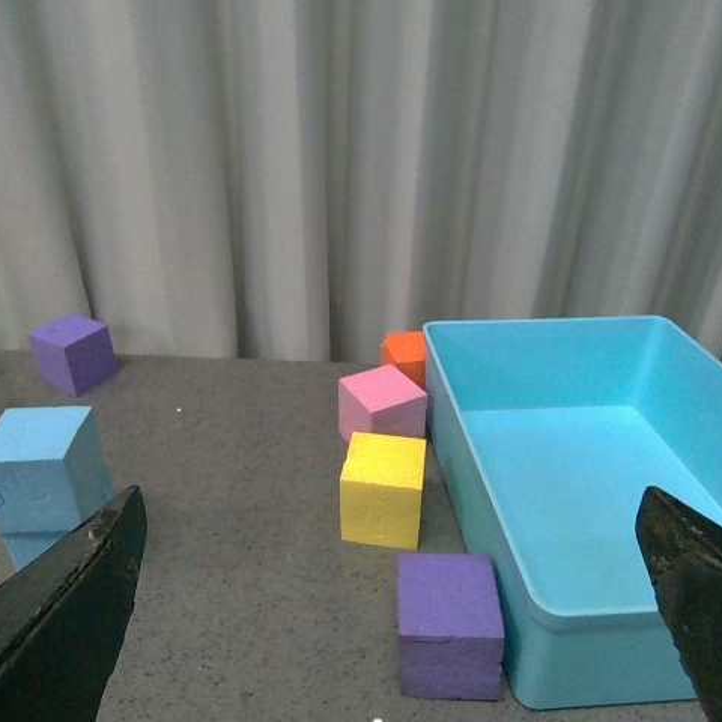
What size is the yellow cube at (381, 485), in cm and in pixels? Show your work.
Physical size: about 8.5 cm
Edges: (376, 546), (386, 435)
Apparent size = sqrt((386 - 376)^2 + (546 - 435)^2) = 111 px
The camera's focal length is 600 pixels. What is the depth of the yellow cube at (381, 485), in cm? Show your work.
Distance = focal length * physical size / apparent size = 600 * 8.5 / 111 = 45.9 cm
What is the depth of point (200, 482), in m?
0.53
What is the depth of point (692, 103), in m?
0.56
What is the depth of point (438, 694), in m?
0.35
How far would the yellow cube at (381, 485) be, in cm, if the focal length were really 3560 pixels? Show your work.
Distance = focal length * physical size / apparent size = 3560 * 8.5 / 111 = 272.6 cm
